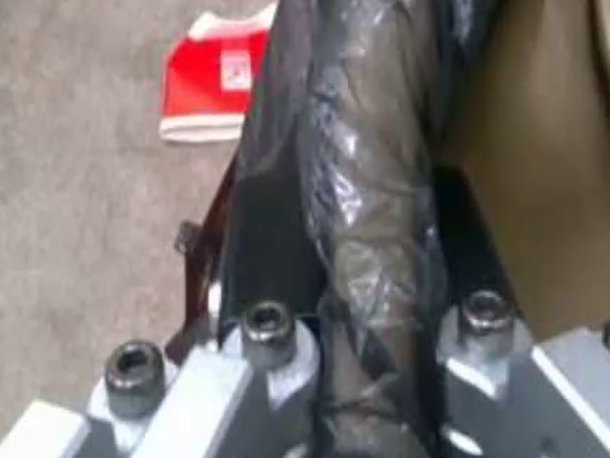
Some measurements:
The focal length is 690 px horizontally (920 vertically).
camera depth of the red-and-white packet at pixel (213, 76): 64.3 cm
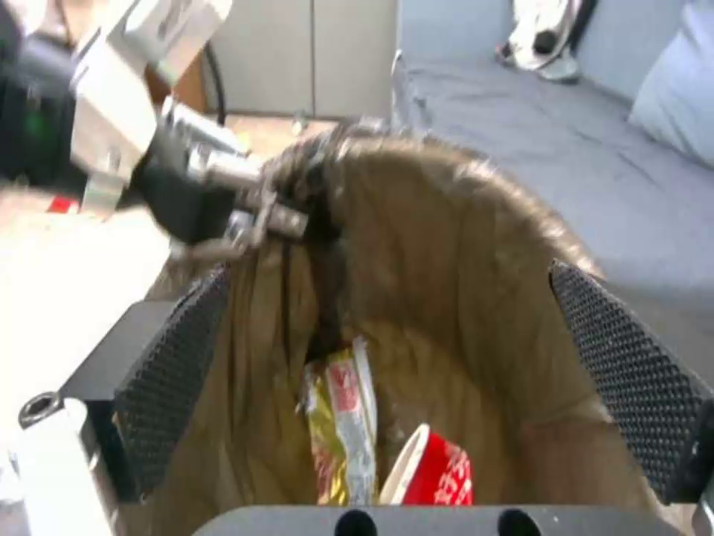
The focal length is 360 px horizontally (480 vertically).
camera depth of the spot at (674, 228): 54.8 cm
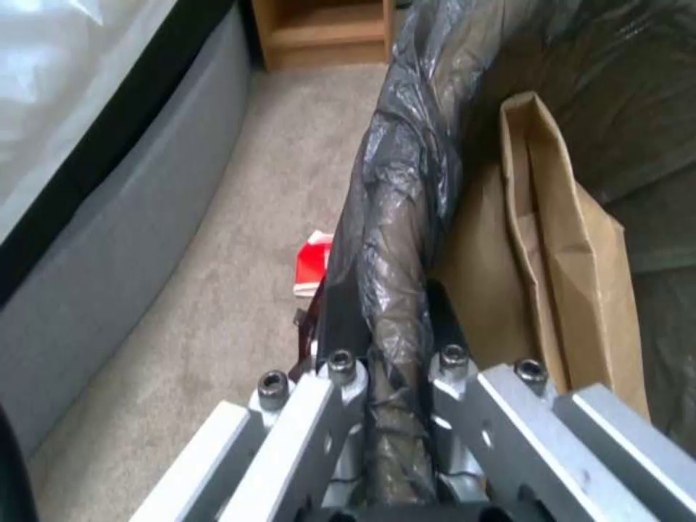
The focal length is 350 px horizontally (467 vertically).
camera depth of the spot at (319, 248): 66.5 cm
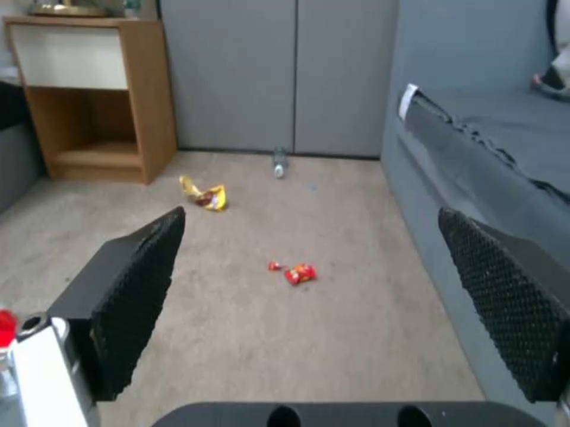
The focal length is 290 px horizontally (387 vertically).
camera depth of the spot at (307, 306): 69.3 cm
